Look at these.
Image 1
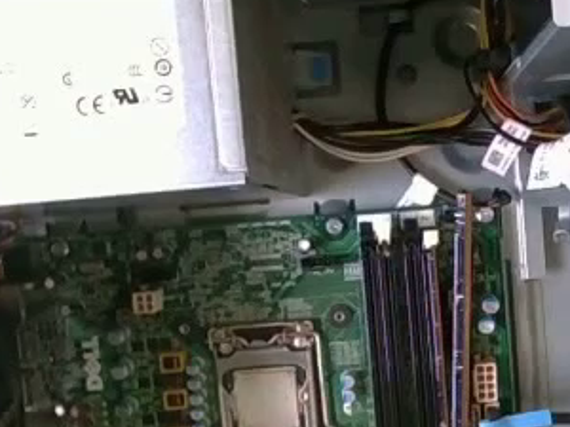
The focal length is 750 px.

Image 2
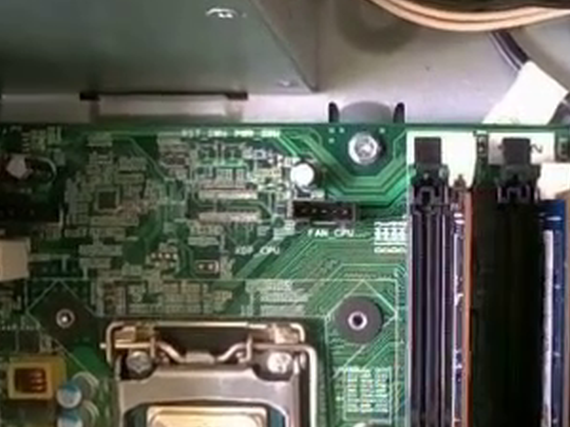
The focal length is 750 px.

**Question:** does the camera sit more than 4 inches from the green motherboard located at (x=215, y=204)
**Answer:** yep

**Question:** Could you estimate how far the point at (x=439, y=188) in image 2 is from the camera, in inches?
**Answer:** From the lens, the point at (x=439, y=188) in image 2 is about 6.6 inches away.

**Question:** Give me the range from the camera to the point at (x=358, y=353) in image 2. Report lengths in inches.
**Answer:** The point at (x=358, y=353) in image 2 sits 7.4 inches from the camera.

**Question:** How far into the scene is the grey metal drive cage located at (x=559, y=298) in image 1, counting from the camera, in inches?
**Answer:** Looking through the camera, the grey metal drive cage located at (x=559, y=298) in image 1 is about 14.3 inches away.

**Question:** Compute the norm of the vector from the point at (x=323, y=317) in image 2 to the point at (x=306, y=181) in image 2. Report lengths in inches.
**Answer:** The point at (x=306, y=181) in image 2 lies at a distance from the point at (x=323, y=317) in image 2 of about 1.4 inches.

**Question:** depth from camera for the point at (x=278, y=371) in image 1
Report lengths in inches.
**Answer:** Measured from the camera, the point at (x=278, y=371) in image 1 is 14.2 inches away.

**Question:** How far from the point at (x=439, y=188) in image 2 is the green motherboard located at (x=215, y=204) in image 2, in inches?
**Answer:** A string stretched from the green motherboard located at (x=215, y=204) in image 2 to the point at (x=439, y=188) in image 2 would measure 2.3 inches.

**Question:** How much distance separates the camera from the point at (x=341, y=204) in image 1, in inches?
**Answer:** Seen from the camera, the point at (x=341, y=204) in image 1 lies at a depth of 14.6 inches.

